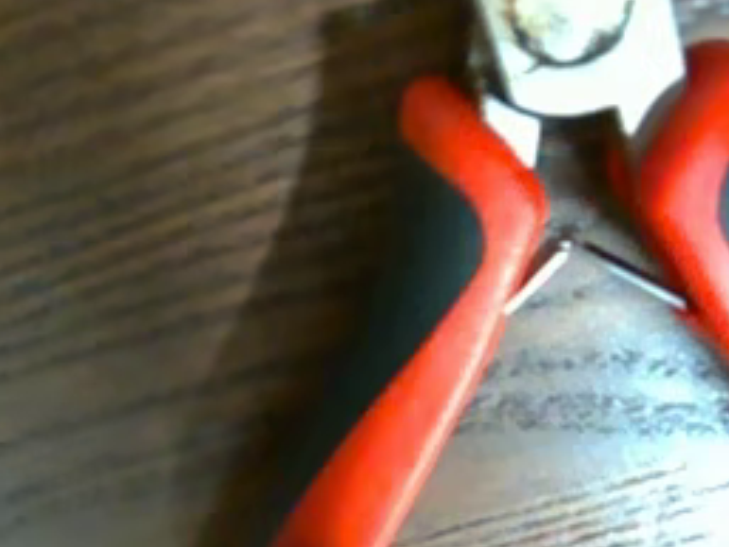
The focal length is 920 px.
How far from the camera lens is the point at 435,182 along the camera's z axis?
0.074m

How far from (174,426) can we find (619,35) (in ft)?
0.168

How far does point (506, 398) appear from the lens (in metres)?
0.087

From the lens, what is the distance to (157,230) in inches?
3.10

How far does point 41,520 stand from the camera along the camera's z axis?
0.291ft

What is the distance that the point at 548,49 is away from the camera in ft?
0.232

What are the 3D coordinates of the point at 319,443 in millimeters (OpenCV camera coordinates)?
(-4, 15, 79)

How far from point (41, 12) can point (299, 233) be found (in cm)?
2.8

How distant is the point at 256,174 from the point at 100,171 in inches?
0.52

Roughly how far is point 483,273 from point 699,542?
41 millimetres

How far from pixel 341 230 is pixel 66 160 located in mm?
24

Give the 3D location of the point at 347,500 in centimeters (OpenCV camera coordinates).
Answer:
(-0.2, 1.9, 7.8)

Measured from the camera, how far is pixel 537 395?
0.286 ft

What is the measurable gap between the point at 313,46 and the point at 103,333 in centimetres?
3.2

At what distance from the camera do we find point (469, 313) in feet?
0.248

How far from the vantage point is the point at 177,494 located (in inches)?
3.48

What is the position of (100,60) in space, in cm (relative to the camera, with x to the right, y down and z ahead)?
(-2.1, -1.7, 7.3)

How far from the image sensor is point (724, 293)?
7.7 centimetres
